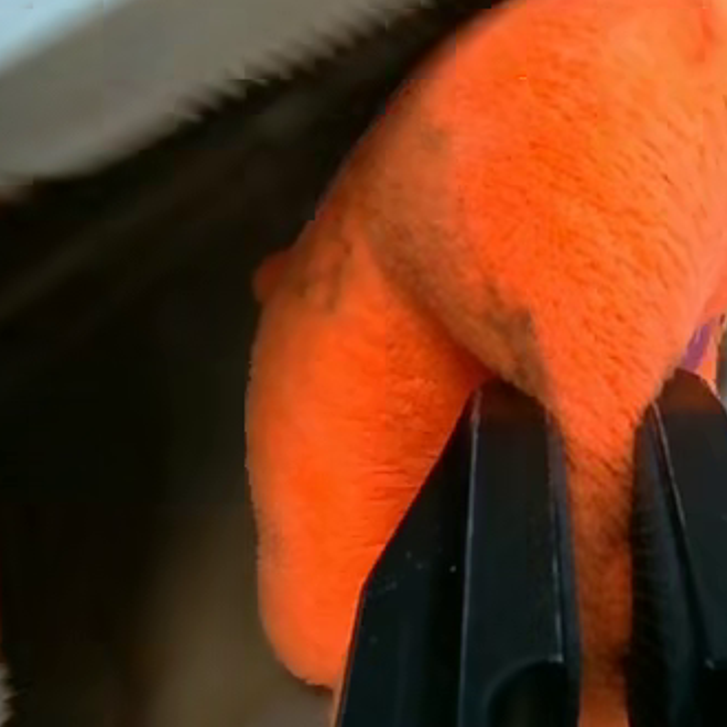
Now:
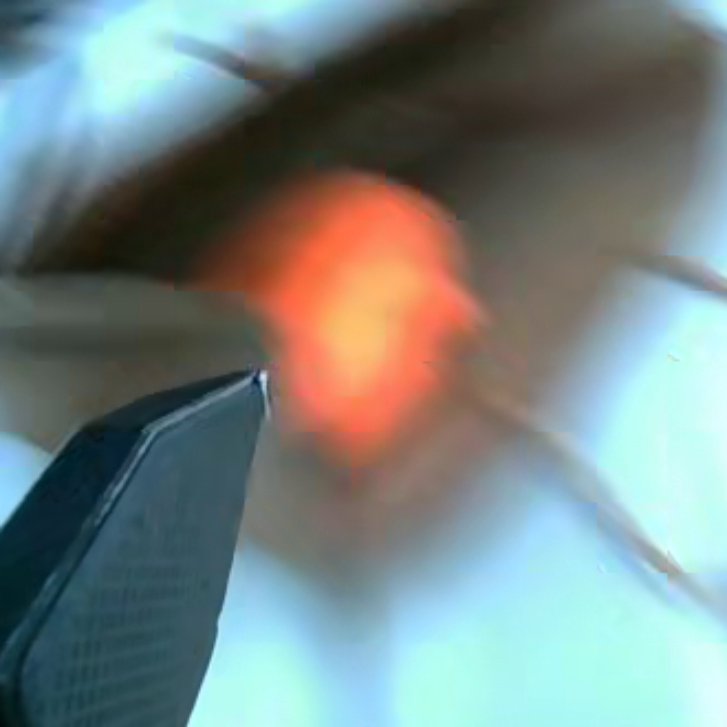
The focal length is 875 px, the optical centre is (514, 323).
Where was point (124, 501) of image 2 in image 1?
on the gripper
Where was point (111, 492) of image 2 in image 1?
on the gripper
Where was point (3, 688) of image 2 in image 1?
on the gripper
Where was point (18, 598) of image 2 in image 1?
on the gripper
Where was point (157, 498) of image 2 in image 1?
on the gripper
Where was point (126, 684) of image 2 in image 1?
on the gripper
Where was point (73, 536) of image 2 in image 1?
on the gripper
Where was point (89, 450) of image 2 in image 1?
on the gripper
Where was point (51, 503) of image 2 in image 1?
on the gripper
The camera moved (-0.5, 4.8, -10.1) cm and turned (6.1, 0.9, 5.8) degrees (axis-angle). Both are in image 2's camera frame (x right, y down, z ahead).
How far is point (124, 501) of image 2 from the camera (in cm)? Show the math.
In image 1: it moves with the camera, so can't triangulate
Depth by eye ≈ 6.7 cm
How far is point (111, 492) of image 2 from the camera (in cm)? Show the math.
In image 1: it moves with the camera, so can't triangulate
Depth by eye ≈ 6.6 cm
